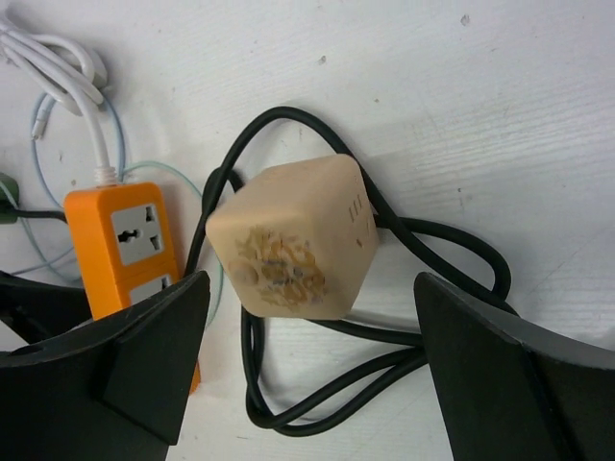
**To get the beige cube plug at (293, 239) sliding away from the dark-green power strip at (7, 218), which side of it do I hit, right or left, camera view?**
Left

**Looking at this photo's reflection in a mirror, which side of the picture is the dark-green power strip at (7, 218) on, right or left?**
Right

